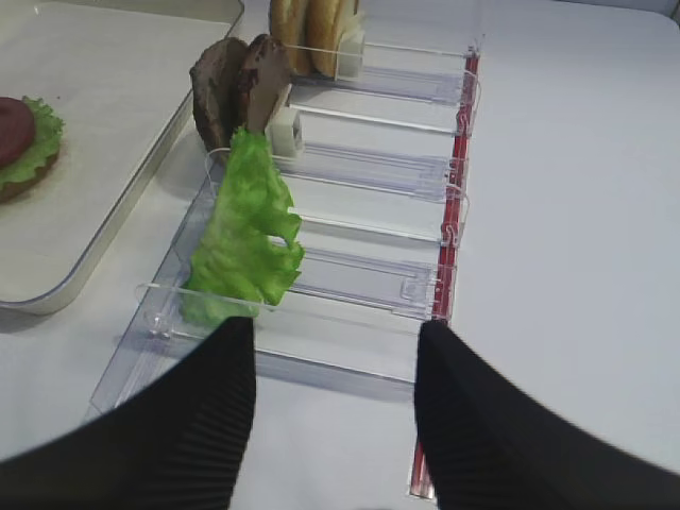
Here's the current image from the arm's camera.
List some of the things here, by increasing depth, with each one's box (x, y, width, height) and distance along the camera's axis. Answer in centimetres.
1. green lettuce leaf: [182, 128, 123, 198], 28.6 cm
2. bread bun: [0, 152, 58, 52], 37.0 cm
3. green lettuce leaf: [0, 97, 64, 93], 38.5 cm
4. bread bun: [269, 0, 44, 75], 39.6 cm
5. bread bun: [306, 0, 52, 78], 39.7 cm
6. white tray: [0, 0, 242, 313], 46.9 cm

